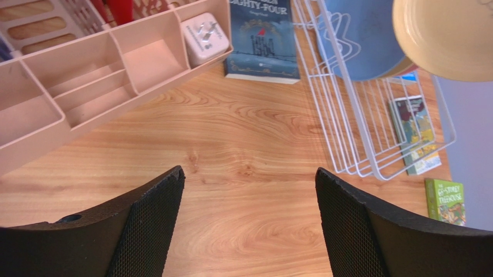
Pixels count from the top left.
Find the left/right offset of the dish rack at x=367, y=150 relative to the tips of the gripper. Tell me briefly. Roughly 18.8 cm right.
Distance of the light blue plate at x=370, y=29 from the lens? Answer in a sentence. The light blue plate at x=370, y=29 sits about 44.4 cm away.
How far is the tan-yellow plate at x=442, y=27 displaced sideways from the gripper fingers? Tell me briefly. About 25.3 cm right.
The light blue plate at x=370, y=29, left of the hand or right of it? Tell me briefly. Going by the photo, right.
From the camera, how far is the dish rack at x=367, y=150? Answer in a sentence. The depth is 40.1 cm.
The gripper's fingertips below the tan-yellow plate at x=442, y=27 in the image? Yes.
